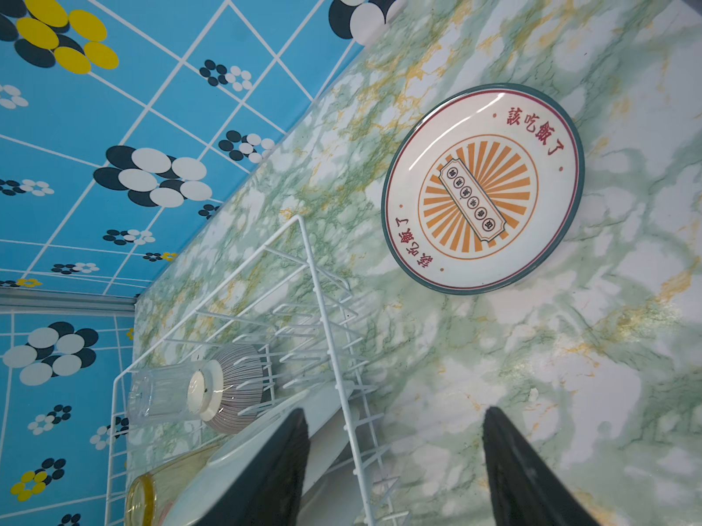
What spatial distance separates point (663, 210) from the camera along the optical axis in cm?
18.5

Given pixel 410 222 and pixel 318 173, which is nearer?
pixel 410 222

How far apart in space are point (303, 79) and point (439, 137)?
1.019ft

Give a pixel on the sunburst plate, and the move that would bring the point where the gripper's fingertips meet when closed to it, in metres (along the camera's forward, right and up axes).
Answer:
(482, 189), offset (0.180, 0.118, 0.117)

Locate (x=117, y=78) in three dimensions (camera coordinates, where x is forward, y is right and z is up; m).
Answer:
(0.471, -0.329, 0.249)

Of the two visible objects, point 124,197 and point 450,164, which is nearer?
point 450,164

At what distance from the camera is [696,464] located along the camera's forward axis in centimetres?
15.8

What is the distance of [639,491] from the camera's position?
0.175 m

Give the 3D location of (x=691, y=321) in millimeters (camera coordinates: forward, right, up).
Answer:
(168, 232, -38)

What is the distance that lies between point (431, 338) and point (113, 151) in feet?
1.991

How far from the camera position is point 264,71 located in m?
0.491

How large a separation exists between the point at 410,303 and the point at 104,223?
27.24 inches

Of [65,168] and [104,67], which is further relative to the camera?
[65,168]

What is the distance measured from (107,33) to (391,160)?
1.307 feet

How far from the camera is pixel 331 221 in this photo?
42.7 centimetres

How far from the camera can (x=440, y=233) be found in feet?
0.981

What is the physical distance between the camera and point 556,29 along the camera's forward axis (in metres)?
0.256

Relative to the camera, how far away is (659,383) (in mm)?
175
